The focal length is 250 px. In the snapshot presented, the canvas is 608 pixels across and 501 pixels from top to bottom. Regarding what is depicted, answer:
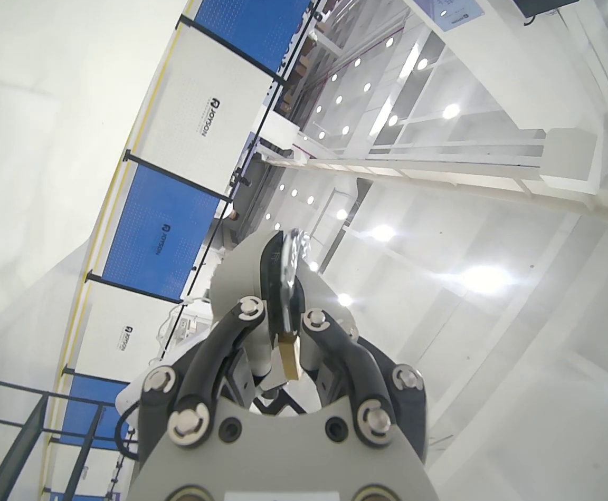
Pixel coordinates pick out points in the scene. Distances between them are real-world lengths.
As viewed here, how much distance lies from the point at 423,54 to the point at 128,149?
6.532 m

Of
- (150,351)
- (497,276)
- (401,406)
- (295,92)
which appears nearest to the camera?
(401,406)

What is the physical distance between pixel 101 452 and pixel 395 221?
23.200 ft

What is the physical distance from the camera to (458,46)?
10.291ft

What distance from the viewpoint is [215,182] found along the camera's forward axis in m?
3.194

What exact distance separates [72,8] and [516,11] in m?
4.146

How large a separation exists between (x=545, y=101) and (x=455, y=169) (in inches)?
62.71

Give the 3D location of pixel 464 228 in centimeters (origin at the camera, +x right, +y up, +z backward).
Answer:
(318.9, 44.4, -510.2)

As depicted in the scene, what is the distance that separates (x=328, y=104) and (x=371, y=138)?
7.961ft

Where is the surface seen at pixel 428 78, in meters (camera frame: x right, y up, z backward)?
(2.815, 3.882, -5.703)

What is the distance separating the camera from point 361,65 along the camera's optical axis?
704.5 cm

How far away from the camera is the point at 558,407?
3.607 m

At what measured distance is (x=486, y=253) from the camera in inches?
190.34

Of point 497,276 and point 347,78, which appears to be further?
point 347,78

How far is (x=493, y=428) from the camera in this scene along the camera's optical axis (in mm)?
4099

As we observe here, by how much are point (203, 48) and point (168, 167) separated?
1.376 m

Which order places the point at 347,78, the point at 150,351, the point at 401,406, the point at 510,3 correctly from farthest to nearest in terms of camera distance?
1. the point at 347,78
2. the point at 150,351
3. the point at 510,3
4. the point at 401,406

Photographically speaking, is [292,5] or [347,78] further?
[347,78]

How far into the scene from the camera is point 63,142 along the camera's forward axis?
290 mm

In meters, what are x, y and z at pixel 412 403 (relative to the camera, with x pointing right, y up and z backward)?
(0.030, -0.042, -0.069)

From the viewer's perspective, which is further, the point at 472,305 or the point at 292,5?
the point at 472,305

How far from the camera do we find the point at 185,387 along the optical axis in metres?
0.065

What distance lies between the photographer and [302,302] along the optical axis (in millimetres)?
113
